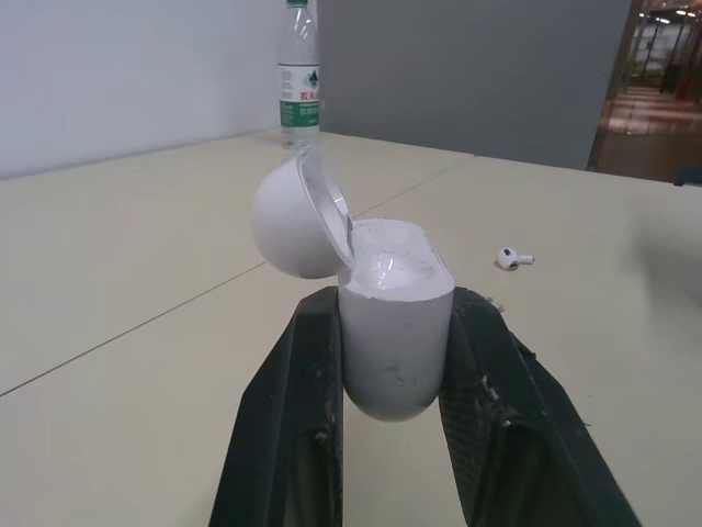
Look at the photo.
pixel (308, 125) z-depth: 662 mm.
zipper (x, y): Zipper not visible.
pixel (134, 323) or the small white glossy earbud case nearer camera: The small white glossy earbud case.
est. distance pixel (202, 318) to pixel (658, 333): 275 mm.
